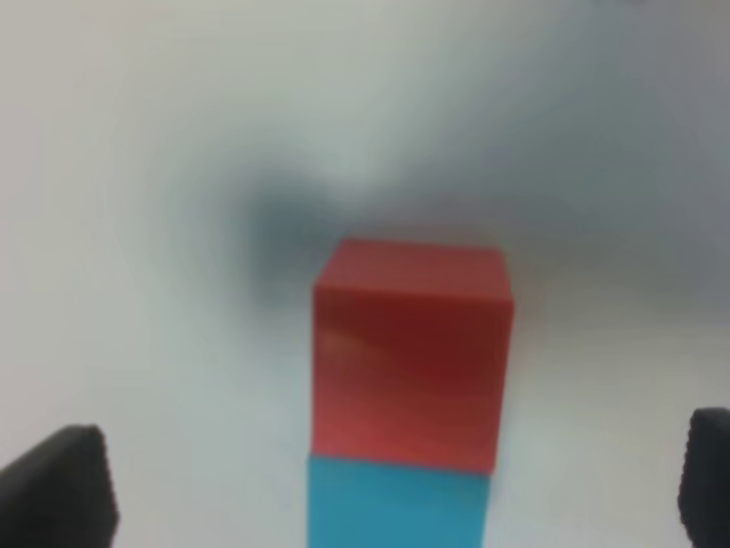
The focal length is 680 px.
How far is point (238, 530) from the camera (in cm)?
21.3
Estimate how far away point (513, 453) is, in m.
0.194
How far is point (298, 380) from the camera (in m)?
0.198
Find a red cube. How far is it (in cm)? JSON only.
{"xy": [413, 343], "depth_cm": 14.7}
